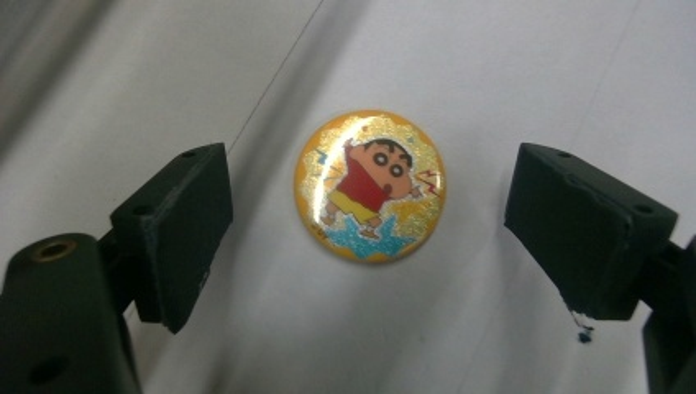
Operator: So how far away from us is the point at <570, 256> in this picture?
Robot: 2.8 inches.
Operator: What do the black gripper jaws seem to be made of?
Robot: Black plastic
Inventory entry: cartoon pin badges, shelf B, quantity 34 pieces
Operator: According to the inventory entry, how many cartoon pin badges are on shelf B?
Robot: The entry lists 34 pieces.
Operator: The round yellow cartoon-print badge at <370, 187>: less than 8.4 inches from camera? Answer yes or no.
Robot: Yes.
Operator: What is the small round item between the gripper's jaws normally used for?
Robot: It is normally pinned to clothing or a bag as a decoration.
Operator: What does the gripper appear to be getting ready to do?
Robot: Pick up a small round badge
